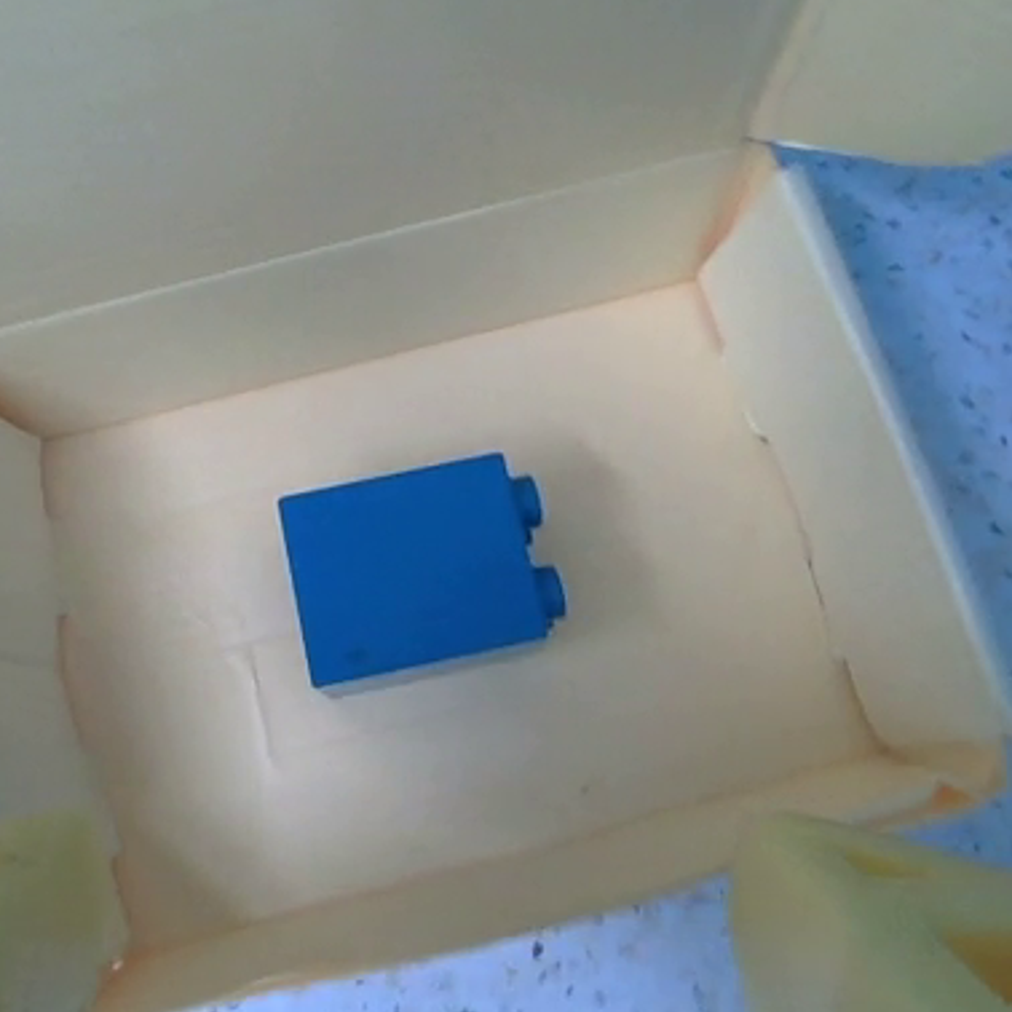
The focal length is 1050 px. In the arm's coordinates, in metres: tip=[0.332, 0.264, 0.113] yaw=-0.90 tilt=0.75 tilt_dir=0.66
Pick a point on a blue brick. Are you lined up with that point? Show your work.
Blue brick: pixel (418, 574)
Where the gripper would land, going straight down: (412, 824)
Offset right in the picture ≈ 0.001 m
Offset up in the picture ≈ 0.040 m
Picture right, in the arm's axes = (cos(yaw), sin(yaw)) = (cos(-0.90), sin(-0.90)) = (0.622, -0.783)
Picture up, in the arm's axes = (-sin(yaw), cos(yaw)) = (0.783, 0.622)
Move = offset right * picture right + offset up * picture up = 0.001 * (0.622, -0.783) + 0.040 * (0.783, 0.622) = (0.032, 0.024) m
Goal = tip + move = (0.332, 0.264) + (0.032, 0.024) = (0.364, 0.288) m
Length of the move = sqrt(0.032^2 + 0.024^2) = 0.040 m
Lined up (within 0.02 m)? 0.040 >= 0.02, so no
